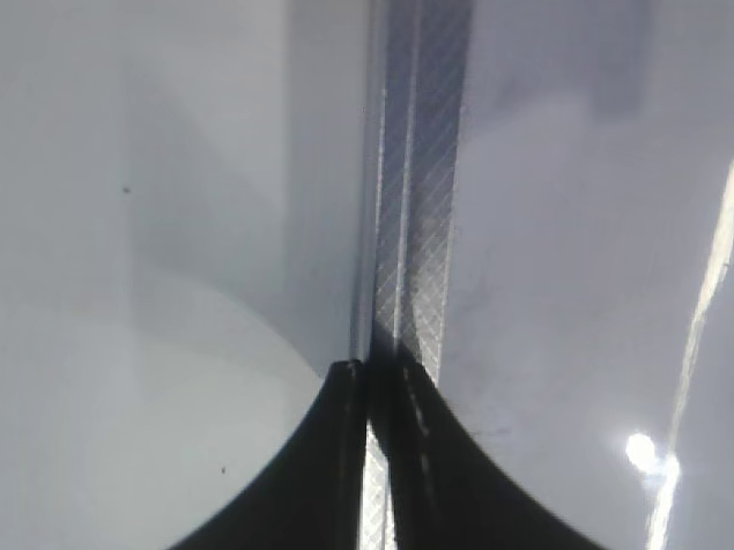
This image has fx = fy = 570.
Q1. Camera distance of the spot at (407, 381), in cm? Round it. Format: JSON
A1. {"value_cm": 11}

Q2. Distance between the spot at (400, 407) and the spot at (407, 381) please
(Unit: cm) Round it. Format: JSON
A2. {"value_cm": 1}

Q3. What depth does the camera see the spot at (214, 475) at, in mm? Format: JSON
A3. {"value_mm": 130}

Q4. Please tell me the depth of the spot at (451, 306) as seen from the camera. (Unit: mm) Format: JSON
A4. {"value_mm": 114}

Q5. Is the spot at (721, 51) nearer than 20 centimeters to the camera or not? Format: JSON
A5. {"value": true}

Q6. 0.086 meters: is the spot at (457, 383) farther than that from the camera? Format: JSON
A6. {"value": true}

